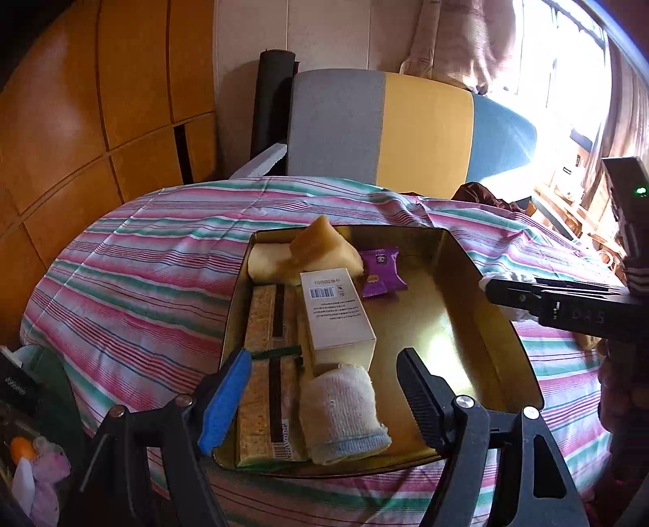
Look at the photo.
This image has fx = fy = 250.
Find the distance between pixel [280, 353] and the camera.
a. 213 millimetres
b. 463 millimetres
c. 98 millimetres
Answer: a.
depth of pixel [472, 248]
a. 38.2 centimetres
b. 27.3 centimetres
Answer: a.
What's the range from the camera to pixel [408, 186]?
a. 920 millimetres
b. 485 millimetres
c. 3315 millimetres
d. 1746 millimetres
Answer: a.
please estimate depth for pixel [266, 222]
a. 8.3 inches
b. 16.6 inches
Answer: b.
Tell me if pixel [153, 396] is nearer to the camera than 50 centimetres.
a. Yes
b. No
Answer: a.
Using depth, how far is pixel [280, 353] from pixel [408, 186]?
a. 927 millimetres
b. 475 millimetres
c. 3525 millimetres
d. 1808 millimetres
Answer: a.
